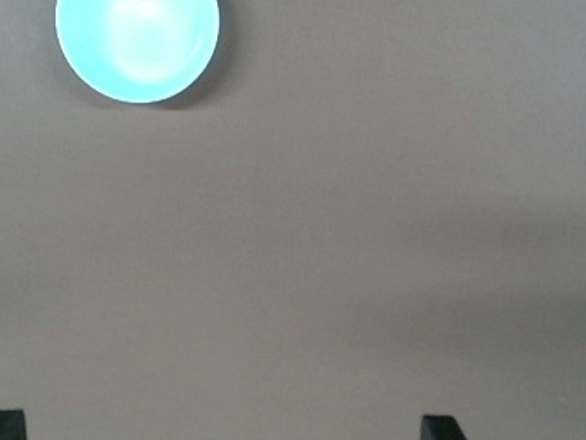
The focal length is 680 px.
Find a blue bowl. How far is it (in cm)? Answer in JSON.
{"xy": [138, 18], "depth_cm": 52.6}
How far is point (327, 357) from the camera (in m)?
0.57
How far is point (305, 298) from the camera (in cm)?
56.6
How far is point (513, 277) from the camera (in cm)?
56.2
